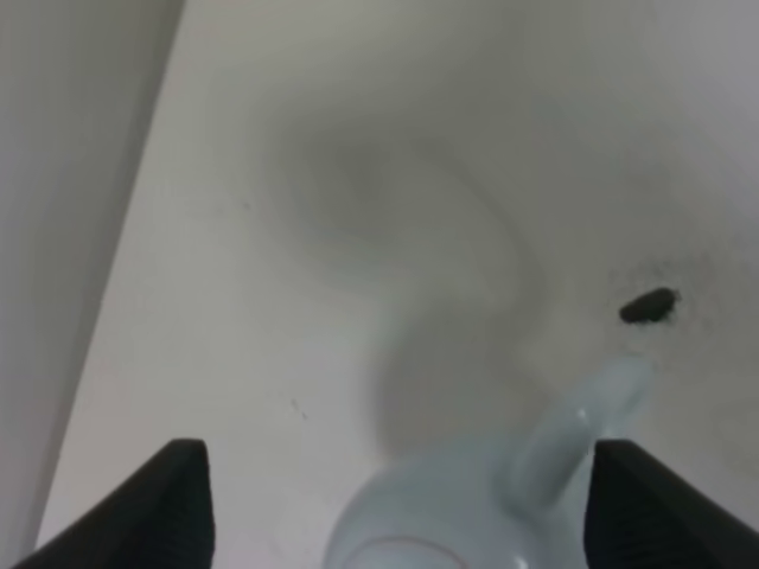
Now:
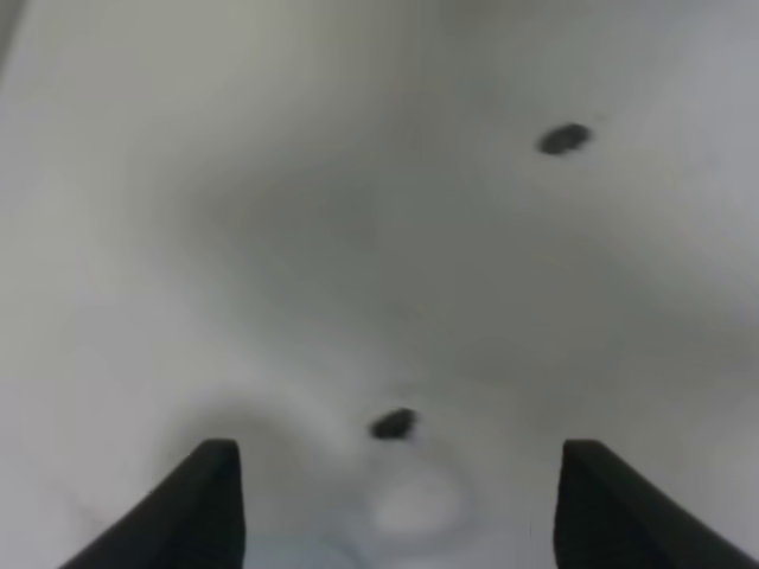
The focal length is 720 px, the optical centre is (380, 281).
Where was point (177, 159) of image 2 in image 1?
[375, 43]
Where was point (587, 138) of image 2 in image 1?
out of view
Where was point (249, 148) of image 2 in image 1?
[457, 20]
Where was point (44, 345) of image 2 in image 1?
[239, 250]
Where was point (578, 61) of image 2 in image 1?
out of view
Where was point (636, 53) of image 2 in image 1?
out of view
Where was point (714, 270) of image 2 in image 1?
out of view
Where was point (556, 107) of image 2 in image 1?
out of view
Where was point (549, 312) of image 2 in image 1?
out of view
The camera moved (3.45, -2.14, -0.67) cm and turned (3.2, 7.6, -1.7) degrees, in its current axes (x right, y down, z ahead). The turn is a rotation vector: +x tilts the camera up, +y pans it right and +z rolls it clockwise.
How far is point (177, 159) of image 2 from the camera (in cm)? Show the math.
In image 1: (375, 43)
Lens distortion: small
With the camera's turn undone = (375, 43) rotated by (-3.2, -7.6, 1.7) degrees = (286, 84)
Disparity in x = 286 - 177 = 109 px
Pixels from centre = 286 - 380 = -94 px
Depth = (focal length * move right - pixels from centre * move ahead) / disparity = (720 * 3.45 - (-94) * (-0.67)) / 109 = (2484 - 62.98) / 109 = 2421.02 / 109 = 22.2 cm
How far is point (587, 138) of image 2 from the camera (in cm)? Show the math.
In image 1: out of view, so can't triangulate
Depth by eye ~ 16.6 cm
